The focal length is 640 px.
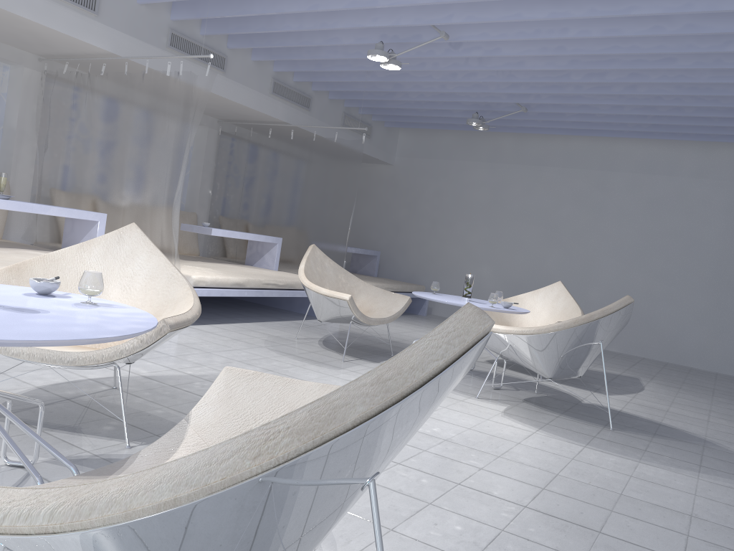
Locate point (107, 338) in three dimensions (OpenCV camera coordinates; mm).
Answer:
(-565, 137, 1387)

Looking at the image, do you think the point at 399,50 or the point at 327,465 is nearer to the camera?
the point at 327,465

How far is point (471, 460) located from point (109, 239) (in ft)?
5.95

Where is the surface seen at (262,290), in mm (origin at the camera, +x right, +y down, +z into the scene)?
(-889, 125, 5418)

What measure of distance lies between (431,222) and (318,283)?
431cm

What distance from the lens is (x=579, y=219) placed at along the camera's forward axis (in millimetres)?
7849

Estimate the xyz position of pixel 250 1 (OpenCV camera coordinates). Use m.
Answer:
(-0.91, -2.14, 4.96)

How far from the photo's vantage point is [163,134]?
15.7ft

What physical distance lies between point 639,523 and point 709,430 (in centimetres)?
209

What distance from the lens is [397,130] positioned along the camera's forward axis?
9078 mm

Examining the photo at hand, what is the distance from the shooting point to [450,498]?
2.19 metres

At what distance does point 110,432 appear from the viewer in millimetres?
2326

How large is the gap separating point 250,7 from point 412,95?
2.46 m

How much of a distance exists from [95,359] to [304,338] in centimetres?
299

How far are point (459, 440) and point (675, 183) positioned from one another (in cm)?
571

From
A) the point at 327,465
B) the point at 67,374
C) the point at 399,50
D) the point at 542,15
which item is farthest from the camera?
the point at 399,50

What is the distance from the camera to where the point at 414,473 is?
2373 mm

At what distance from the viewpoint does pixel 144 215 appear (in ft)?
15.8

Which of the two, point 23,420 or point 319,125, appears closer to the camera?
point 23,420

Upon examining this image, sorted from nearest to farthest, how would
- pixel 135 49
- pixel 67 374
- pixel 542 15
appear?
pixel 67 374 → pixel 542 15 → pixel 135 49

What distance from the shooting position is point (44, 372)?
2974 mm

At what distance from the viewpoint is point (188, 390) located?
3.04 metres

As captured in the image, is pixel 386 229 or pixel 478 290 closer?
pixel 478 290
